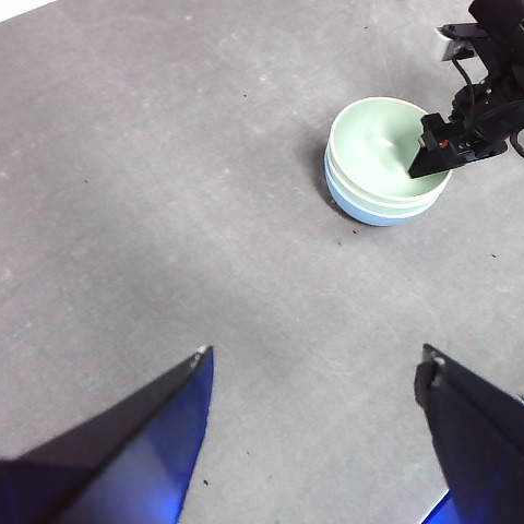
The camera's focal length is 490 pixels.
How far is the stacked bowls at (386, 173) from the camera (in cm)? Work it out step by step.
Real size ~ 14.5 cm
Endpoints: (357, 100), (405, 219)
Size in pixels = sqrt((405 - 357)**2 + (219 - 100)**2) = 128 px
Distance = focal length * real size / size in pixels = 490 * 14.5 / 128 = 55.5 cm
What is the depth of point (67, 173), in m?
0.571
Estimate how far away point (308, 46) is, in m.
0.717
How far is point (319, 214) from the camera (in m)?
0.585
